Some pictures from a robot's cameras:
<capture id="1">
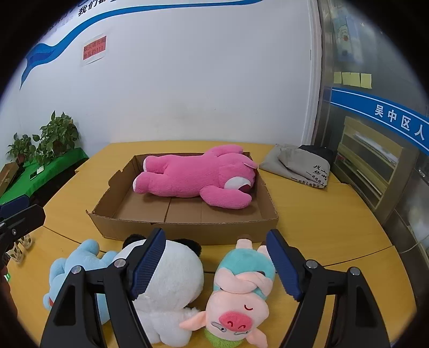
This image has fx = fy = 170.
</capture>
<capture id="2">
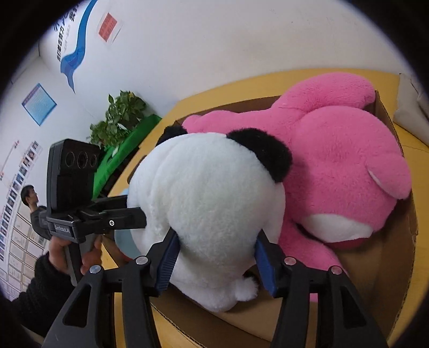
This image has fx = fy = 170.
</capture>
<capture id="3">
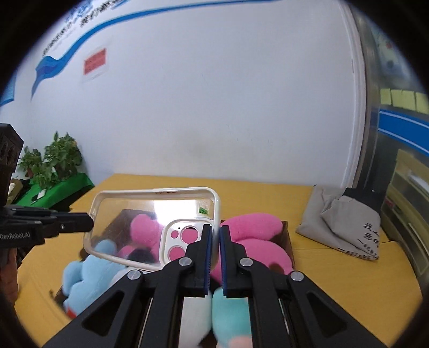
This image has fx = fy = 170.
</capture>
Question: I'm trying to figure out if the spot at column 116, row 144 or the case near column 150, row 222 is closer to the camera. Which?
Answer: The case near column 150, row 222.

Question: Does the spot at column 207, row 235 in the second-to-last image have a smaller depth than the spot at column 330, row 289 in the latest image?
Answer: Yes.

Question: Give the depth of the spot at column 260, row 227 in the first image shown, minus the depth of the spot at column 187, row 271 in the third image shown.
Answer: 25.8 cm.

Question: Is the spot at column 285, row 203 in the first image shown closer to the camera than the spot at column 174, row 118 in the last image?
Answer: Yes.

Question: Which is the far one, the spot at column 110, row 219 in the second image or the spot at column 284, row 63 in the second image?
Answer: The spot at column 284, row 63 in the second image.

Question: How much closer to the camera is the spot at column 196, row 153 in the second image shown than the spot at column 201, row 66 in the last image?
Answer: 45.7 cm.

